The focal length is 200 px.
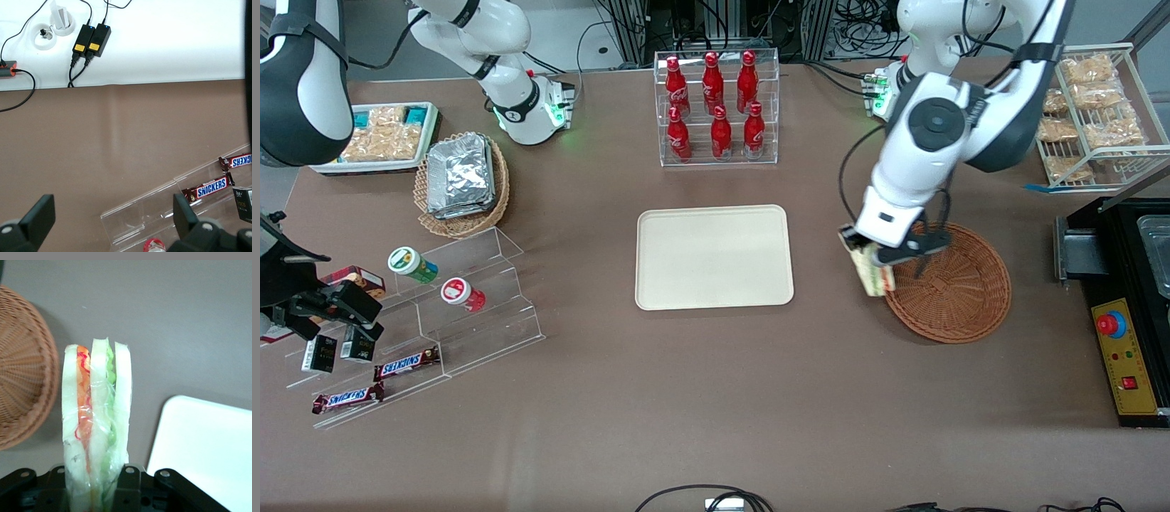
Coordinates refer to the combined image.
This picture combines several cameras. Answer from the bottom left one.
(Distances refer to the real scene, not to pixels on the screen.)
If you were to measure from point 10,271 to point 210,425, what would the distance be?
47.6cm

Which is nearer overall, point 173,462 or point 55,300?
point 55,300

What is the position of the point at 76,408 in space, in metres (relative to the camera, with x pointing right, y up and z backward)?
(-0.032, -0.015, -0.131)

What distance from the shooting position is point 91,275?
37.1cm

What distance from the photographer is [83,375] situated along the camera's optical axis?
0.453 feet

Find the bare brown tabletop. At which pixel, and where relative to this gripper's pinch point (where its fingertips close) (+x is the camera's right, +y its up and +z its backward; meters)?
(199, 328), offset (0.158, 0.162, -0.229)

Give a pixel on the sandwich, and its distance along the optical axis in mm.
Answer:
[96, 428], 126 mm

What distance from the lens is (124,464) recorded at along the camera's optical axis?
121mm

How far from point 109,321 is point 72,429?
295 mm

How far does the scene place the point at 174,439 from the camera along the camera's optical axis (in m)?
0.409

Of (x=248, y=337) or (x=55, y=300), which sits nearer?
(x=55, y=300)

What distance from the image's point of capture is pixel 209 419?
1.338ft

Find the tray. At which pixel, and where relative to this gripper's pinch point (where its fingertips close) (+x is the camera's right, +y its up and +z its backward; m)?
[220,455], offset (0.210, -0.085, -0.255)

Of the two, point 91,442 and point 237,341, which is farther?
point 237,341

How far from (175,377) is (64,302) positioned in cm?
25.2

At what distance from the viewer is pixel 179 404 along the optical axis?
401 millimetres

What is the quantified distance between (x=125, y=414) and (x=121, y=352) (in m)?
0.046

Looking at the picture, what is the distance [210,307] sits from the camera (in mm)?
387

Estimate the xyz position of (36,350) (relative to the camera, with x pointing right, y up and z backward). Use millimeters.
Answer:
(-164, 65, -365)

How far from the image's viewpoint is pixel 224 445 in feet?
1.363
